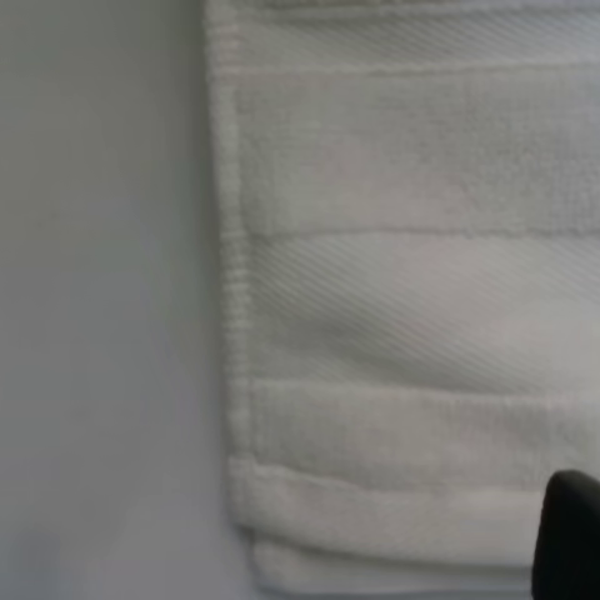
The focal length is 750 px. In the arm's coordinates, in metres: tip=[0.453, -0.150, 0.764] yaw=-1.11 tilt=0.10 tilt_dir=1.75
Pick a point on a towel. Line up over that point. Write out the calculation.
Towel: pixel (418, 150)
Where the gripper would land: (257, 391)
Offset right in the image ≈ 0.029 m
Offset up in the image ≈ 0.047 m
Image right, in the arm's axes = (cos(yaw), sin(yaw)) = (cos(-1.11), sin(-1.11)) = (0.445, -0.896)
Image up, in the arm's axes = (-sin(yaw), cos(yaw)) = (0.896, 0.445)
Move = offset right * image right + offset up * image up = 0.029 * (0.445, -0.896) + 0.047 * (0.896, 0.445) = (0.055, -0.005) m
Target = tip + move = (0.453, -0.150) + (0.055, -0.005) = (0.508, -0.155) m
Distance to move = sqrt(0.055^2 + (-0.005)^2) = 0.055 m
Lined up before moving (within 0.02 m)? 0.055 >= 0.02, so no
